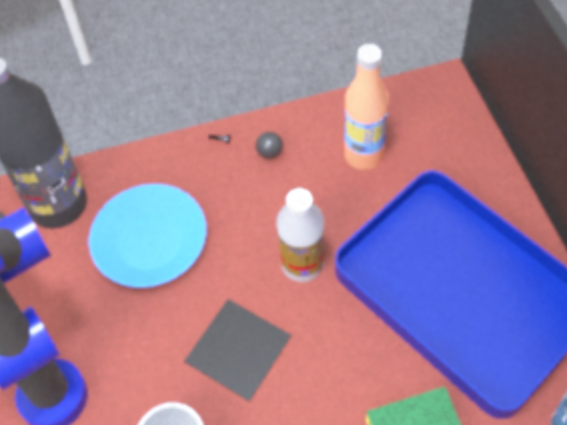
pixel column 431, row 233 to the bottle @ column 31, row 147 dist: 56.1 centimetres
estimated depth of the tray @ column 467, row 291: 119.1 centimetres
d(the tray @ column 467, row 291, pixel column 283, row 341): 25.9 centimetres
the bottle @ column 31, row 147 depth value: 110.6 centimetres
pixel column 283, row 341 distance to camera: 116.6 centimetres
